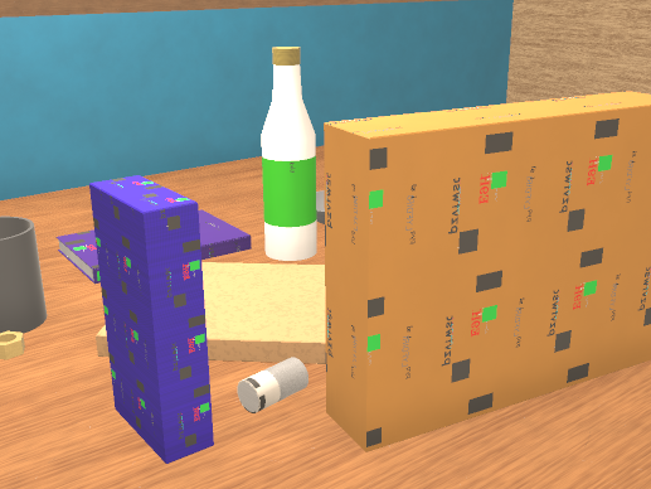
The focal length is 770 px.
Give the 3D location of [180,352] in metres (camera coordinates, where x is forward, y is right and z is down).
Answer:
(0.492, -0.093, 0.069)

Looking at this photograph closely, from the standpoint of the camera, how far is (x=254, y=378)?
0.56 m

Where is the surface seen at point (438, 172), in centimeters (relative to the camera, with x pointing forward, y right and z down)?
(47.9, 7.0, -4.5)

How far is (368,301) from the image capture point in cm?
48.3

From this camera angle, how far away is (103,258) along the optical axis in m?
0.52

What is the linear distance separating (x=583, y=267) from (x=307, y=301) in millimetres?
254

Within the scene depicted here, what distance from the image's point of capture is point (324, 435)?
0.54 m

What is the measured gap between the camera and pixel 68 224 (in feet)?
3.29

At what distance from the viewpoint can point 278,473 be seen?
49.9 cm

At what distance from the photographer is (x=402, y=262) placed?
0.49m

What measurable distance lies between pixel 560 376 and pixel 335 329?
19.0cm

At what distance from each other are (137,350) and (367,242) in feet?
0.55

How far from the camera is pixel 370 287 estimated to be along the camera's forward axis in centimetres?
48.0

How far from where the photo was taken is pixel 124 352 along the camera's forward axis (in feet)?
1.74

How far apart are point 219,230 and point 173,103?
40.0cm

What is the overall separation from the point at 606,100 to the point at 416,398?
0.861 ft

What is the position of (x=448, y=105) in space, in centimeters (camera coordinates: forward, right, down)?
(164.2, 26.2, -29.6)
